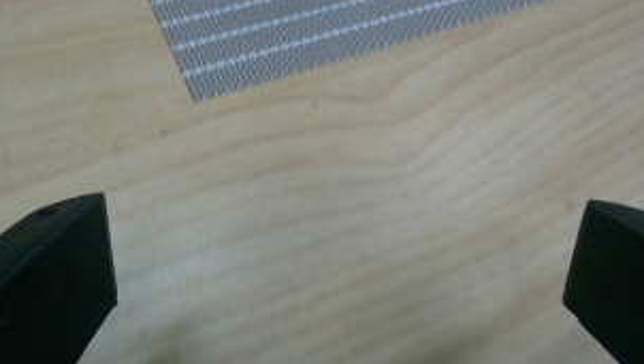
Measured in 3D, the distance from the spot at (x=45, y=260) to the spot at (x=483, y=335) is 102 millimeters.
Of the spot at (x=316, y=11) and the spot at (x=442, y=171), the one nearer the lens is the spot at (x=442, y=171).
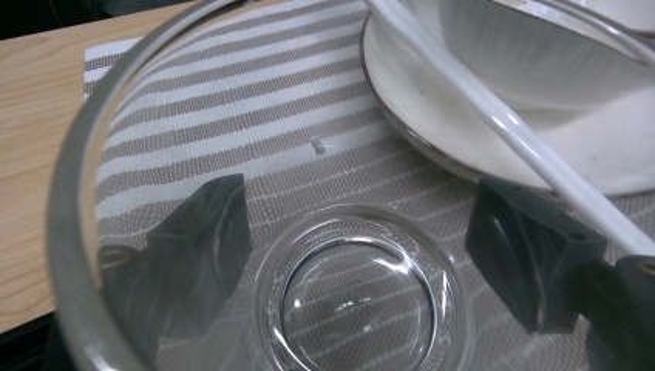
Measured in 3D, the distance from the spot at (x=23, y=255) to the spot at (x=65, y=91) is 108 millimeters.
